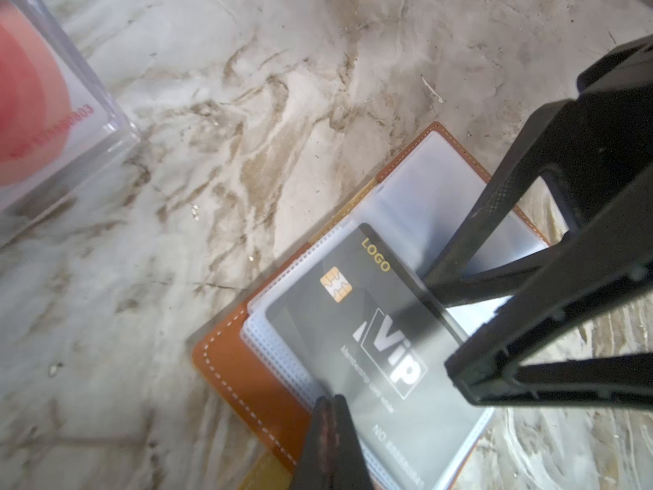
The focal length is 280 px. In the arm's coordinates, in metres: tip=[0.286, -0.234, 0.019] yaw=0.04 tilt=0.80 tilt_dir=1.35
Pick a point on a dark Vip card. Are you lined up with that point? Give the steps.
Dark Vip card: pixel (371, 339)
Spot straight below the gripper: (320, 411)
Gap right in the picture ~ 0.017 m
Gap up in the picture ~ 0.024 m
Picture right, in the arm's axes = (cos(yaw), sin(yaw)) = (cos(0.04), sin(0.04)) = (0.999, 0.040)
Picture up, in the arm's axes = (-sin(yaw), cos(yaw)) = (-0.040, 0.999)
Move = gap right * picture right + gap up * picture up = 0.017 * (0.999, 0.040) + 0.024 * (-0.040, 0.999) = (0.016, 0.025) m
Goal = tip + move = (0.286, -0.234) + (0.016, 0.025) = (0.302, -0.209) m
Distance to move = sqrt(0.016**2 + 0.025**2) = 0.030 m
Lined up (within 0.02 m)? 0.030 >= 0.02, so no
